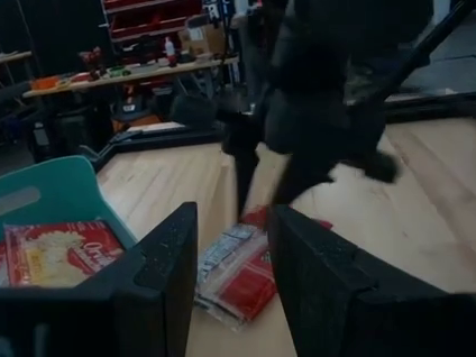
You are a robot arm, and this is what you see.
sensor-to-basket at column 47, row 193 distance	43 centimeters
Hand cam up/down from the gripper's centerline for the red popcorn bag at column 60, row 254	down
the red popcorn bag at column 60, row 254 ahead of fingertips along the gripper's axis	18 centimeters
the basket at column 47, row 193 side relative to gripper (left/right)	left
the red popcorn bag at column 60, row 254 left or right of hand	left
